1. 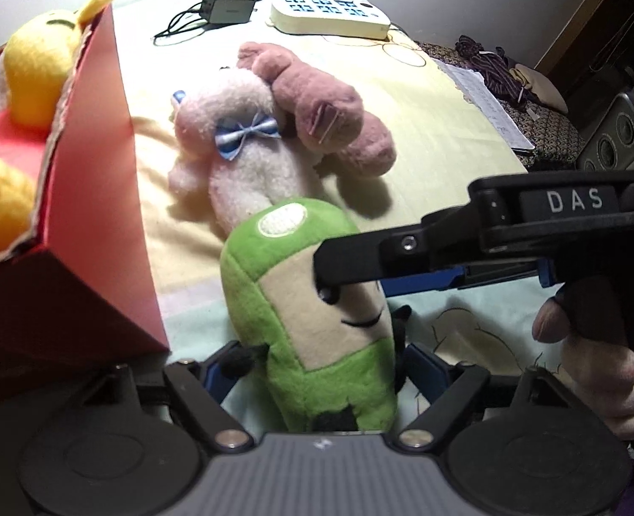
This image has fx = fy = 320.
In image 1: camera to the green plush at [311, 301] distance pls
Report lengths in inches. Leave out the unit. 4.8
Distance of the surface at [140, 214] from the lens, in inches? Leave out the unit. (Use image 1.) 7.4
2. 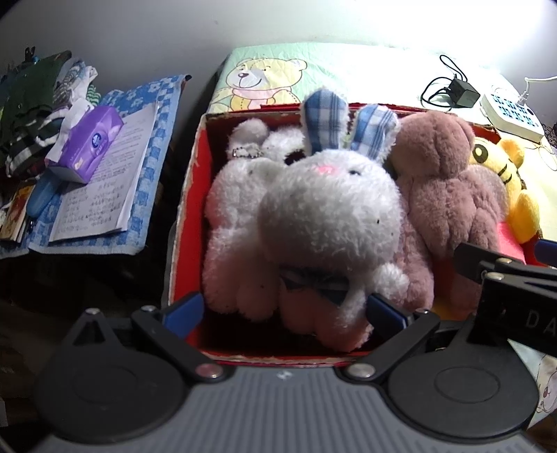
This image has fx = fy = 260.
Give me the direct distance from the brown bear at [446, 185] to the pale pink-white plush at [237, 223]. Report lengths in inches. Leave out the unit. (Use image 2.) 5.7
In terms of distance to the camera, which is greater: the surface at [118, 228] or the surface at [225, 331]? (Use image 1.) surface at [225, 331]
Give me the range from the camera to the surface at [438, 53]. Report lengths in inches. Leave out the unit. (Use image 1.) 26.5
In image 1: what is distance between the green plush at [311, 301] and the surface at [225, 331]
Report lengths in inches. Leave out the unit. 2.9
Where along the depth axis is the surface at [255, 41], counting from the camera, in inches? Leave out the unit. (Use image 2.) 18.7
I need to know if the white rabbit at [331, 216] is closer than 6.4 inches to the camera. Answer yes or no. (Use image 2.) yes
